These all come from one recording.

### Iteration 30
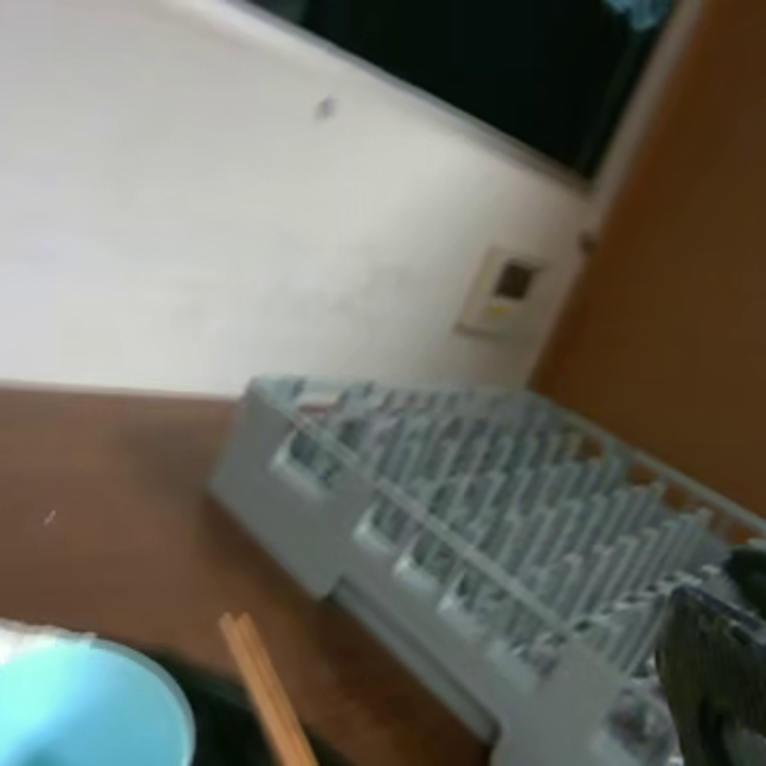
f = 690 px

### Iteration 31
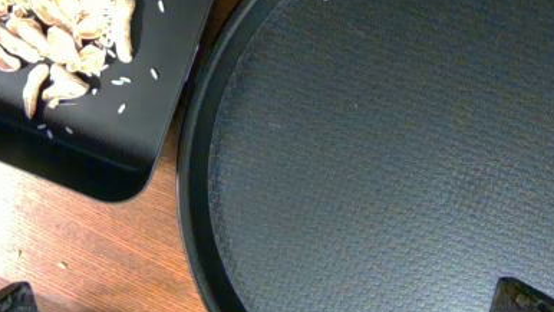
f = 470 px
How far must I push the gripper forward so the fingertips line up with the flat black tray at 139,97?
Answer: Approx. 207 mm.
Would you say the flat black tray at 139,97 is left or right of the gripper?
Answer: Looks like left.
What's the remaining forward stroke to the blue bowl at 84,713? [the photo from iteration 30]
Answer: 116 mm forward.
